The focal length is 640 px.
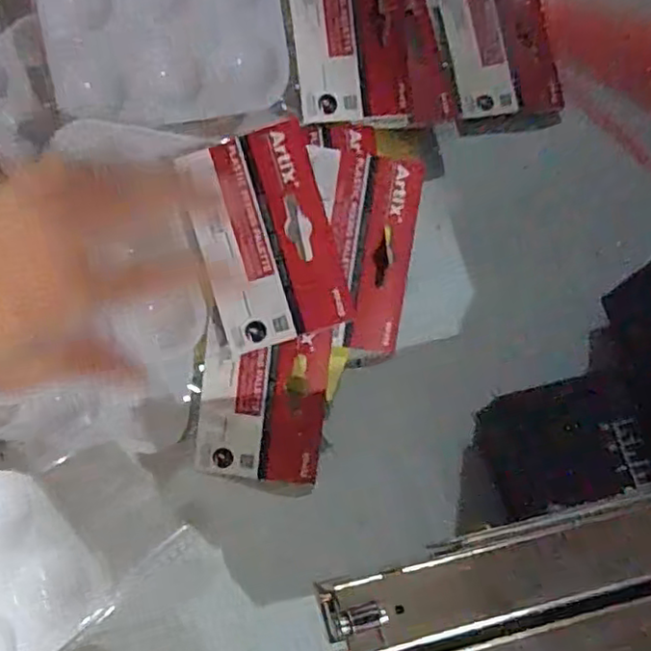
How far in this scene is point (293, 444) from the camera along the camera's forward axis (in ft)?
1.071

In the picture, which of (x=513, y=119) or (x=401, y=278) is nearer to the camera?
(x=401, y=278)

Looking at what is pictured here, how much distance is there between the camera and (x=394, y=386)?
35.4 cm

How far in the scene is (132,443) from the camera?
1.048ft

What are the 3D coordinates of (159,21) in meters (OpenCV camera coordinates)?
(-0.088, -0.155, 0.352)

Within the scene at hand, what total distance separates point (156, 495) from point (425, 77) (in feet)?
0.920

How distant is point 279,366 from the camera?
1.062 feet

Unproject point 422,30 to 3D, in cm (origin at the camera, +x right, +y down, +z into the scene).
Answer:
(5.4, -16.6, 40.1)

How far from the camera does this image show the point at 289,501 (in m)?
0.324

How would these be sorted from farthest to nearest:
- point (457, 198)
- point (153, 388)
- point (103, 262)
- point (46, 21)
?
point (457, 198)
point (46, 21)
point (153, 388)
point (103, 262)

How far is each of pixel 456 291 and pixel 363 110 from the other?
0.369 ft

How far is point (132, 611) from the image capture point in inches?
11.60

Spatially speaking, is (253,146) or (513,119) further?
(513,119)

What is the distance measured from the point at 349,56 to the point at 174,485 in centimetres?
24.9

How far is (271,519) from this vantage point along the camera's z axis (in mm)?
321

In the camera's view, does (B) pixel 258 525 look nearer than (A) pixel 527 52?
Yes

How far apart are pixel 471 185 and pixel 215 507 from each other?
0.239 m

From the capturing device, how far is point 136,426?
12.59 inches

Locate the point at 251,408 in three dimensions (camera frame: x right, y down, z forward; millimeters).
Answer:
(-39, 44, 326)

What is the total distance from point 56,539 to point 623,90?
0.419 m

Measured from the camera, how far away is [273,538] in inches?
12.53

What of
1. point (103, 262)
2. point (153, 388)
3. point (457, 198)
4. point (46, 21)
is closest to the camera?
point (103, 262)

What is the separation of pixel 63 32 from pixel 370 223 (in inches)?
7.43
